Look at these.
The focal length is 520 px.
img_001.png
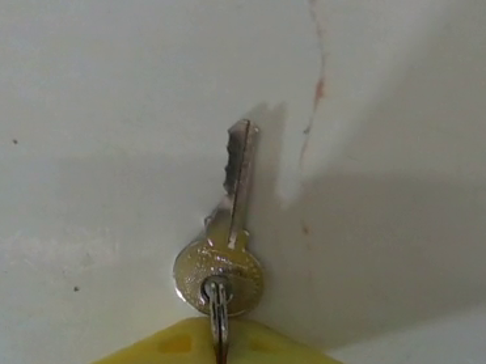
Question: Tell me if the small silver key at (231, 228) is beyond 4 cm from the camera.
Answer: yep

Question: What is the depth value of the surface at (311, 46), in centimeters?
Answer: 7.8 cm

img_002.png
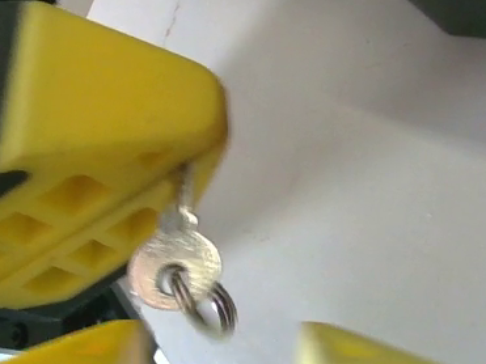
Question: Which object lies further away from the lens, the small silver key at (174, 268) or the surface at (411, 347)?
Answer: the surface at (411, 347)

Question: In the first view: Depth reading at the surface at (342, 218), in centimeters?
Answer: 8.6 cm

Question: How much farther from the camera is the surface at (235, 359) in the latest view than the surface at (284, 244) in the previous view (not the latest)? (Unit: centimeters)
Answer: 21.0 cm

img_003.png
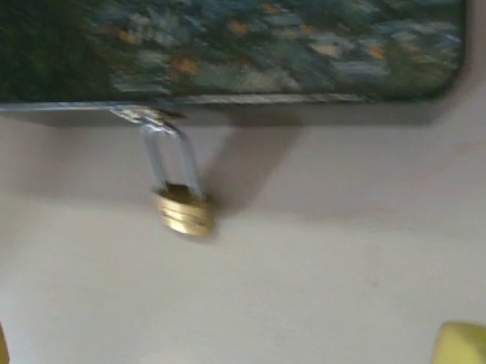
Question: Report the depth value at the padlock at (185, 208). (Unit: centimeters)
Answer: 26.0 cm

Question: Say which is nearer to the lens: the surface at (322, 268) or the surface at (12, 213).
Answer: the surface at (322, 268)

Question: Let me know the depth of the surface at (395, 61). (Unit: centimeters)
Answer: 16.7 cm

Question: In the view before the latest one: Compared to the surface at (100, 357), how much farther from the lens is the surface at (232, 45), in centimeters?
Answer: 29.2 cm

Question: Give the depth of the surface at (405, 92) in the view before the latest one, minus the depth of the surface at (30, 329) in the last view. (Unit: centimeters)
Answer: -6.5 cm

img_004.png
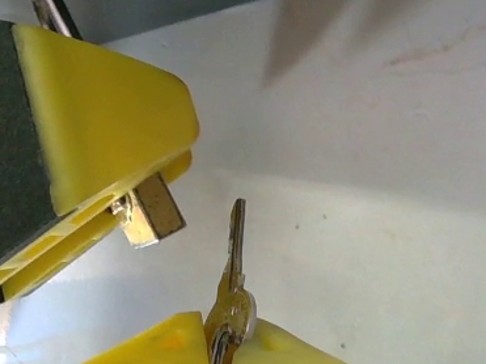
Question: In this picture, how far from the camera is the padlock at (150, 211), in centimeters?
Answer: 11.3 cm

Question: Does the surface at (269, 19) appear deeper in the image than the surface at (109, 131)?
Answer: yep

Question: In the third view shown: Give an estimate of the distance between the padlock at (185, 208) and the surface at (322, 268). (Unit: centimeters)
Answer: 7.5 cm

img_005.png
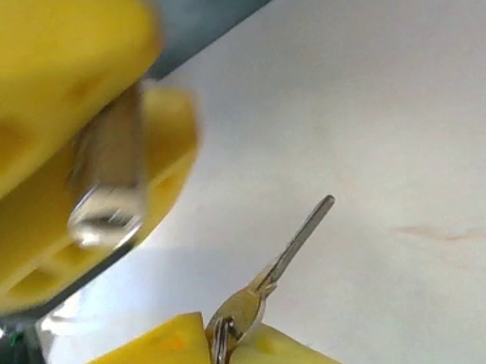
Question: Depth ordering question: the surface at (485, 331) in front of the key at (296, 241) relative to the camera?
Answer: yep

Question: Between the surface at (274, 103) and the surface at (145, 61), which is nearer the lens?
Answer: the surface at (145, 61)

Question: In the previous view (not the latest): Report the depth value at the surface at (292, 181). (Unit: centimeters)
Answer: 13.0 cm

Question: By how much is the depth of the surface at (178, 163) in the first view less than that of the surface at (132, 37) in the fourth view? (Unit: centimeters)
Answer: 11.6 cm

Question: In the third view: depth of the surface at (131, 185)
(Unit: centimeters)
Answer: 29.8 cm

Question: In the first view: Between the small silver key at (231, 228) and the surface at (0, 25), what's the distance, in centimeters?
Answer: 5.0 cm

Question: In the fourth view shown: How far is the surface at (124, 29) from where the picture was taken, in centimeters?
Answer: 19.0 cm

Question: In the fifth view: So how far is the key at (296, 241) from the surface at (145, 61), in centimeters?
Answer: 7.5 cm

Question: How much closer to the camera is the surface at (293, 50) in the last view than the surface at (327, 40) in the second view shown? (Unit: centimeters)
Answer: 15.0 cm

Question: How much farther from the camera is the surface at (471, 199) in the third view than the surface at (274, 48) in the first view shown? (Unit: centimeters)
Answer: 16.0 cm

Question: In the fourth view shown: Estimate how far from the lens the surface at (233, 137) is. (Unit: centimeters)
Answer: 14.9 cm

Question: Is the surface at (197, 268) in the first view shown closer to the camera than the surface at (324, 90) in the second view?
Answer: yep

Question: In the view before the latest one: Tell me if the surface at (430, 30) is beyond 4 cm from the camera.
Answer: yep

